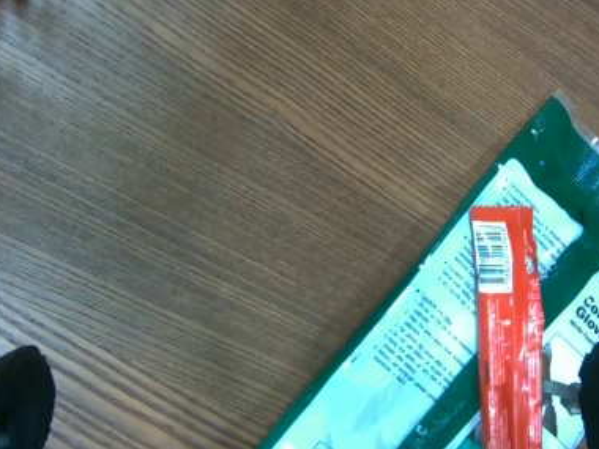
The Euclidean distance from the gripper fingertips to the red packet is 159 millimetres.
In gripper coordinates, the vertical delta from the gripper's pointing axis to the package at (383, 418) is 121 millimetres down.
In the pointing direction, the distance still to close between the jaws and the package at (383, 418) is 92 millimetres.
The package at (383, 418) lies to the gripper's right.
